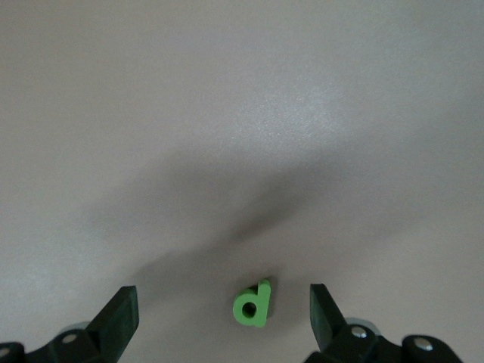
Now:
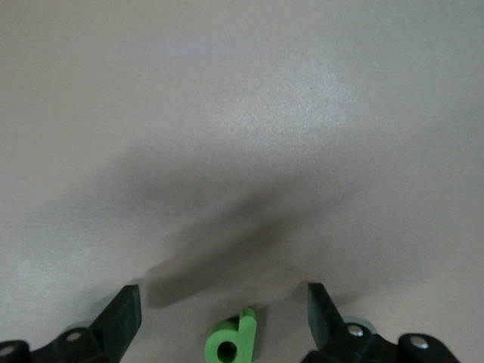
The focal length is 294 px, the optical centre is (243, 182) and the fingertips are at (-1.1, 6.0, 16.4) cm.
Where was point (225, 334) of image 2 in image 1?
[248, 297]
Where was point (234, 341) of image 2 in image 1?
[254, 302]
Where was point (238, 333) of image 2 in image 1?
[257, 296]
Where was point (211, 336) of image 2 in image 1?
[237, 298]
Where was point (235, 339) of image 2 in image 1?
[255, 300]
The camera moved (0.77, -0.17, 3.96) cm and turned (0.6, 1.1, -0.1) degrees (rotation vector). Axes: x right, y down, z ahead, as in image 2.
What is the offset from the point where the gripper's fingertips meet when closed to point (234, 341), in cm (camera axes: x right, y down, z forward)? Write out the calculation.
In image 1: (254, 302)
Lens distortion: small
Corrected for the turn = (254, 302) rotated by (-0.6, -1.1, 0.1) degrees = (248, 306)
Shift in y = 306 - 341 = -35 px
Pixels from centre = 306 - 182 = 124 px
Depth = (focal length * move down - pixels from centre * move ahead) / shift = (294 * (-0.17) - 124 * 3.96) / (-35) = (-49.98 - 491.04) / (-35) = -541.02 / (-35) = 15.5 cm
Right of the camera = (x - centre x) * depth / focal length = (234 - 243) * 15.5 / 294 = -0.5 cm
Down from the camera = (y - centre y) * depth / focal length = (341 - 182) * 15.5 / 294 = 8.4 cm
Offset = (right, down, depth) - fingertips = (-0.5, 8.4, 15.5) - (-1.1, 6.0, 16.4) = (0.6, 2.4, -0.9) cm
Between the fingers? no
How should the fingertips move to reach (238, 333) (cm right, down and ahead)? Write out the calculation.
In image 1: (257, 296)
Lens distortion: small
Corrected for the turn = (257, 296) rotated by (-0.6, -1.1, 0.1) degrees = (251, 299)
Shift in y = 299 - 333 = -34 px
Pixels from centre = 299 - 182 = 117 px
Depth = (focal length * move down - pixels from centre * move ahead) / shift = (294 * (-0.17) - 117 * 3.96) / (-34) = (-49.98 - 463.32) / (-34) = -513.3 / (-34) = 15.1 cm
Right of the camera = (x - centre x) * depth / focal length = (238 - 243) * 15.1 / 294 = -0.3 cm
Down from the camera = (y - centre y) * depth / focal length = (333 - 182) * 15.1 / 294 = 7.8 cm
Offset = (right, down, depth) - fingertips = (-0.3, 7.8, 15.1) - (-1.1, 6.0, 16.4) = (0.8, 1.8, -1.3) cm
Between the fingers? maybe
